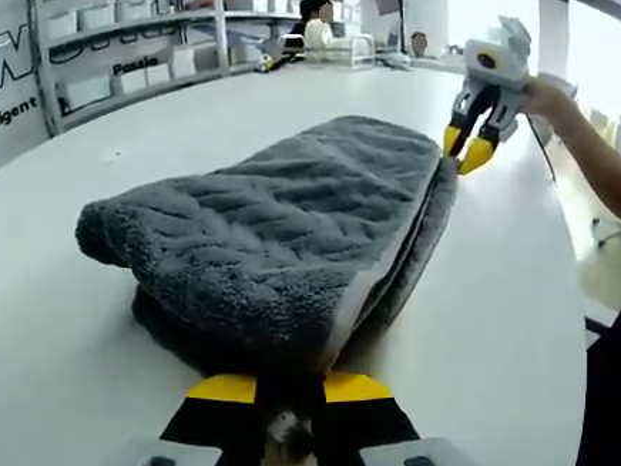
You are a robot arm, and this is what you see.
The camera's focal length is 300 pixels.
viewer distance to point x=101, y=133 - 57.3 centimetres
camera range to the grey towel at pixel x=281, y=238 - 14.5 centimetres
point x=145, y=53 behind point x=376, y=413 (depth) - 208.4 centimetres
point x=51, y=223 camera depth - 24.9 centimetres
point x=507, y=114 or point x=173, y=76 nearer camera - point x=507, y=114
point x=361, y=83 distance to camera - 87.4 centimetres
d(the grey towel at pixel x=281, y=238, point x=361, y=83) - 89.1 centimetres
